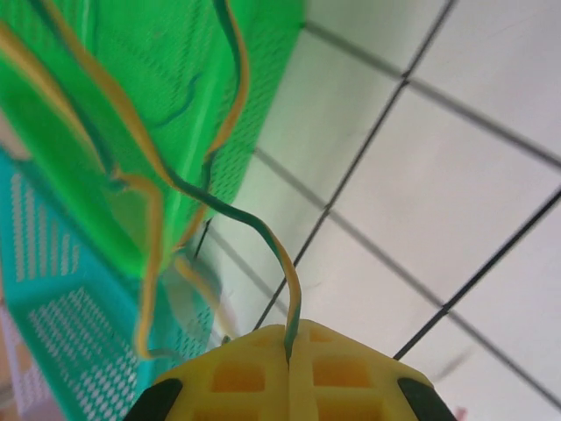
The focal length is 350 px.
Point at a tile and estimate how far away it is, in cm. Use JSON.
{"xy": [439, 192], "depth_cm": 20.3}
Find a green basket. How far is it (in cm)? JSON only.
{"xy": [164, 48], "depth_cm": 33.4}
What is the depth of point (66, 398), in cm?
40.8
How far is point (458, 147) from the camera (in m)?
0.19
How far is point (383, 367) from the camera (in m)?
0.07
